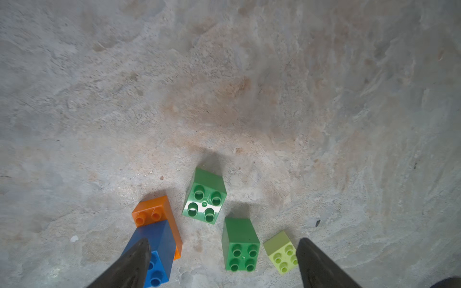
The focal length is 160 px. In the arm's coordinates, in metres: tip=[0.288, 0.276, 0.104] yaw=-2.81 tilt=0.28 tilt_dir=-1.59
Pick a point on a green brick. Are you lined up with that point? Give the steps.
Green brick: pixel (240, 242)
Spot straight below the gripper: (219, 200)
Offset right in the picture: about 0.021 m
Offset up in the picture: about -0.046 m
Picture right, in the arm's axes = (cos(yaw), sin(yaw)) = (cos(-2.81), sin(-2.81)) = (-0.946, -0.326)
Picture up, in the arm's axes = (-sin(yaw), cos(yaw)) = (0.326, -0.946)
Move = offset right * picture right + offset up * picture up = 0.021 * (-0.946, -0.326) + (-0.046) * (0.326, -0.946) = (-0.035, 0.037) m
Goal = tip + move = (0.288, 0.276) + (-0.035, 0.037) = (0.253, 0.313) m
Distance to move = sqrt((-0.035)^2 + 0.037^2) = 0.051 m
Lined up (within 0.02 m)? 0.051 >= 0.02, so no
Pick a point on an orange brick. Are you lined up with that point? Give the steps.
Orange brick: pixel (152, 211)
Spot straight below the gripper: (219, 200)
Offset right in the picture: about -0.065 m
Offset up in the picture: about -0.018 m
Picture right, in the arm's axes = (cos(yaw), sin(yaw)) = (cos(-2.81), sin(-2.81)) = (-0.946, -0.326)
Picture up, in the arm's axes = (-sin(yaw), cos(yaw)) = (0.326, -0.946)
Move = offset right * picture right + offset up * picture up = -0.065 * (-0.946, -0.326) + (-0.018) * (0.326, -0.946) = (0.056, 0.038) m
Goal = tip + move = (0.288, 0.276) + (0.056, 0.038) = (0.344, 0.314) m
Distance to move = sqrt(0.056^2 + 0.038^2) = 0.068 m
Lined up (within 0.02 m)? 0.068 >= 0.02, so no
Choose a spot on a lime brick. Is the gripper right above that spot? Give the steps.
Lime brick: pixel (279, 247)
Spot straight below the gripper: (219, 200)
Offset right in the picture: about 0.073 m
Offset up in the picture: about -0.074 m
Picture right, in the arm's axes = (cos(yaw), sin(yaw)) = (cos(-2.81), sin(-2.81)) = (-0.946, -0.326)
Picture up, in the arm's axes = (-sin(yaw), cos(yaw)) = (0.326, -0.946)
Move = offset right * picture right + offset up * picture up = 0.073 * (-0.946, -0.326) + (-0.074) * (0.326, -0.946) = (-0.093, 0.046) m
Goal = tip + move = (0.288, 0.276) + (-0.093, 0.046) = (0.195, 0.322) m
Distance to move = sqrt((-0.093)^2 + 0.046^2) = 0.104 m
Lined up (within 0.02 m)? 0.104 >= 0.02, so no
